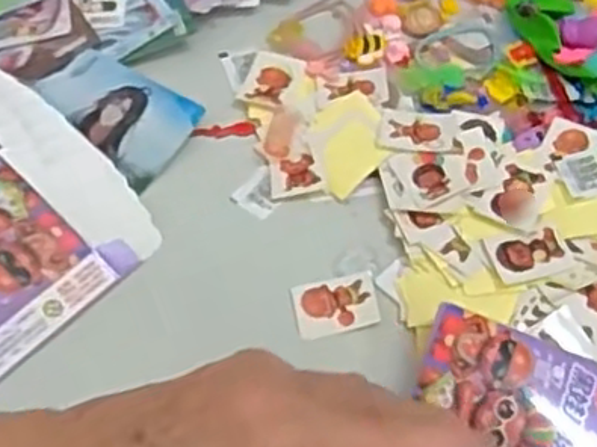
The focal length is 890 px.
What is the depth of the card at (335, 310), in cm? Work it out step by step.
Endpoints: (294, 314), (376, 296)
True size: about 4.2 cm
Apparent size = sqrt((376 - 294)^2 + (314 - 296)^2) = 84 px
Depth = focal length * true size / apparent size = 890 * 4.2 / 84 = 44.5 cm
